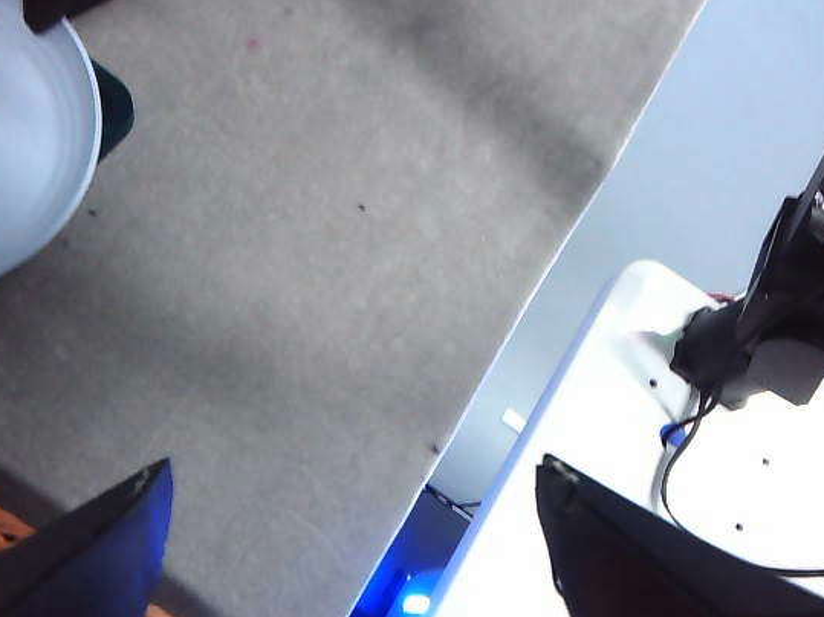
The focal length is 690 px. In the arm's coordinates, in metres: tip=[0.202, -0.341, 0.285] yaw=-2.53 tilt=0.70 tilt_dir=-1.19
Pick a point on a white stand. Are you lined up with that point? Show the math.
White stand: at (647, 475)
Spot straight below the gripper: (264, 540)
Offset right in the image ≈ 0.245 m
Offset up in the image ≈ 0.043 m
Image right, in the arm's axes = (cos(yaw), sin(yaw)) = (cos(-2.53), sin(-2.53)) = (-0.819, -0.574)
Image up, in the arm's axes = (-sin(yaw), cos(yaw)) = (0.574, -0.819)
Move = offset right × image right + offset up × image up = 0.245 × (-0.819, -0.574) + 0.043 × (0.574, -0.819) = (-0.176, -0.176) m
Target = tip + move = (0.202, -0.341) + (-0.176, -0.176) = (0.026, -0.517) m
Length of the move = √((-0.176)² + (-0.176)²) = 0.249 m
Lined up (within 0.02 m)? 0.249 ≥ 0.02, so no
